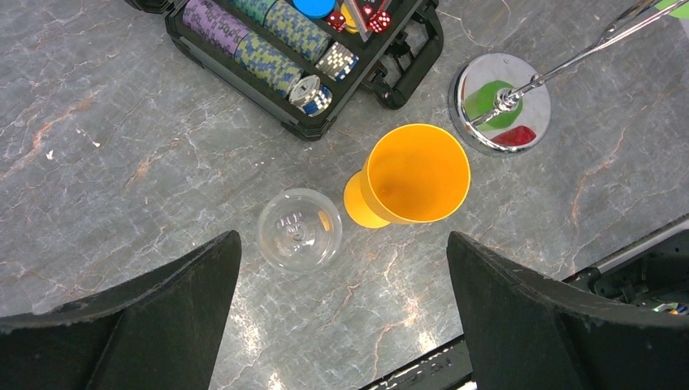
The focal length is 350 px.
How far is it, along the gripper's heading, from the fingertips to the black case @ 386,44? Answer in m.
about 0.319 meters
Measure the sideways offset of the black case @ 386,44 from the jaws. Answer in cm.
right 4.7 centimeters
